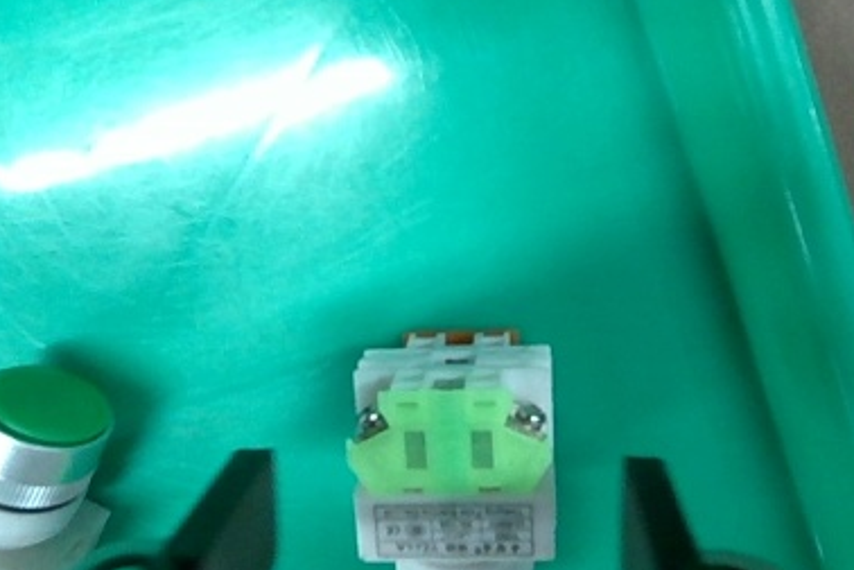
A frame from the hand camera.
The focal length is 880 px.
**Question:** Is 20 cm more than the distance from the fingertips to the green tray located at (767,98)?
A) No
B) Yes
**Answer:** B

